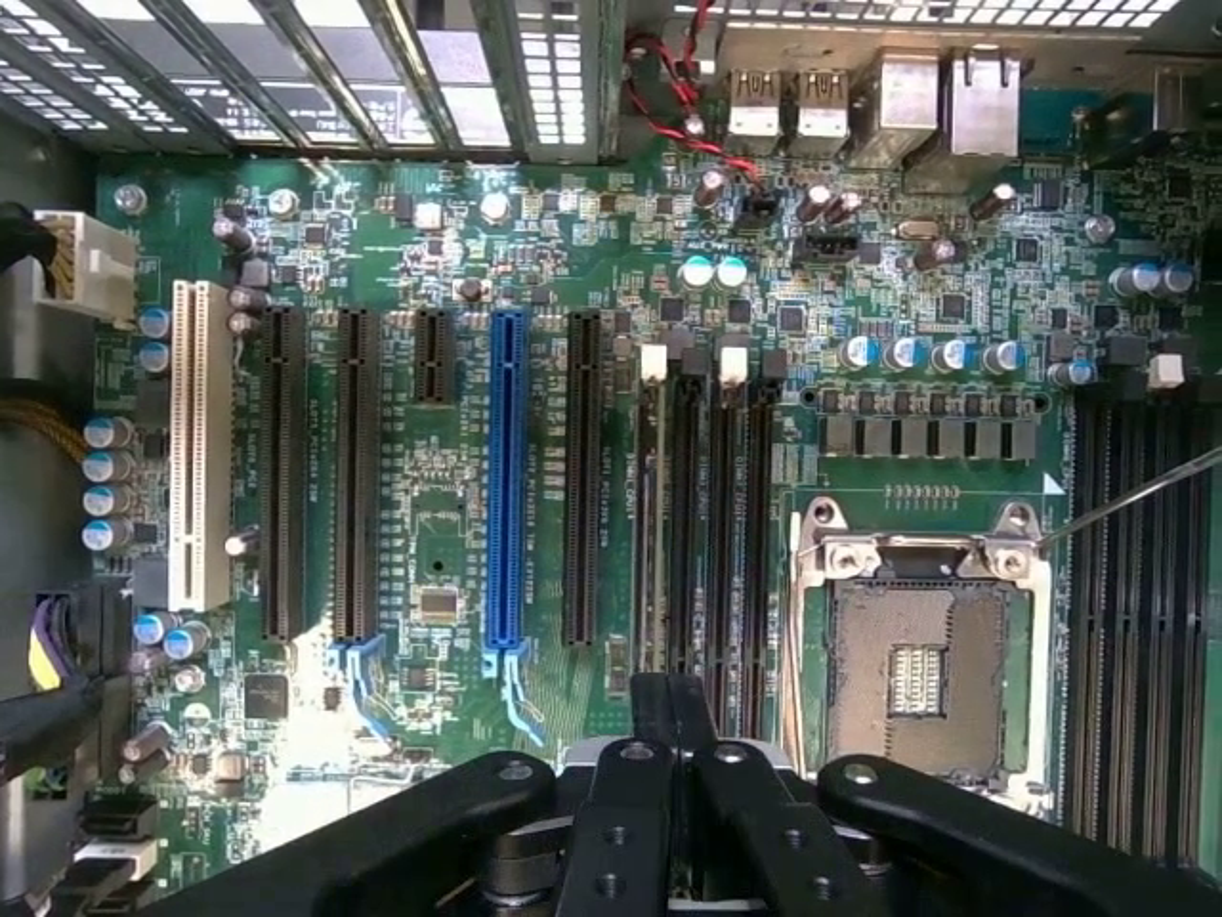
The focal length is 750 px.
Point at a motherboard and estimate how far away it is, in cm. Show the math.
Location: (468, 444)
Edges: (87, 528), (1074, 456)
Apparent size = sqrt((1074 - 87)**2 + (528 - 456)**2) = 990 px
Physical size ~ 27.3 cm
Depth = focal length * physical size / apparent size = 750 * 27.3 / 990 = 20.7 cm
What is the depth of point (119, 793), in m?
0.207
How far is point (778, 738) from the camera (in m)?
0.210
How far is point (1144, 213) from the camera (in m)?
0.212
